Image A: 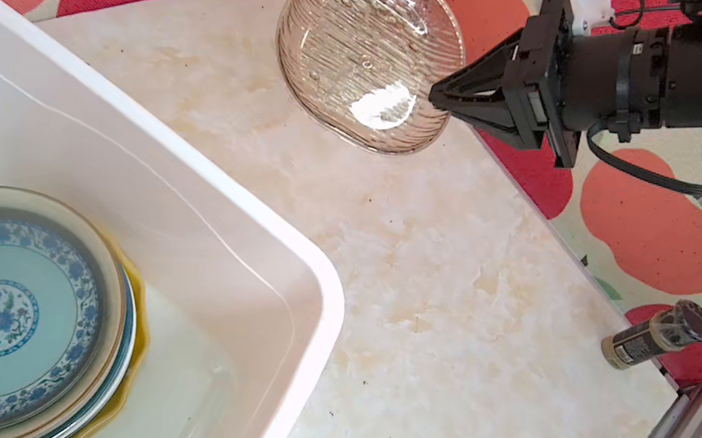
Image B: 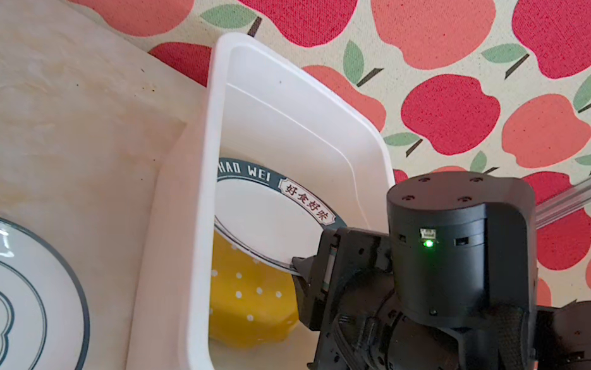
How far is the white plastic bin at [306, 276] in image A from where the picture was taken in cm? 33.1
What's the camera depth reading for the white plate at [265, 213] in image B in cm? 47.2
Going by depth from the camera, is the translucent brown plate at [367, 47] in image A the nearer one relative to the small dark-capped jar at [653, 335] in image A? yep
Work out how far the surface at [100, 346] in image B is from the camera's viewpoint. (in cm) 38.6
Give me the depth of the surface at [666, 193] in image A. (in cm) 65.3
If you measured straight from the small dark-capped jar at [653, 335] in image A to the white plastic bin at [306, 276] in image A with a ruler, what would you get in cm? 43.6
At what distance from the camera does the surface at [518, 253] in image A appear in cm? 65.8
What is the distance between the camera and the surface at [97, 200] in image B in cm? 45.4
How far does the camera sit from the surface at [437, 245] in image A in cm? 61.5
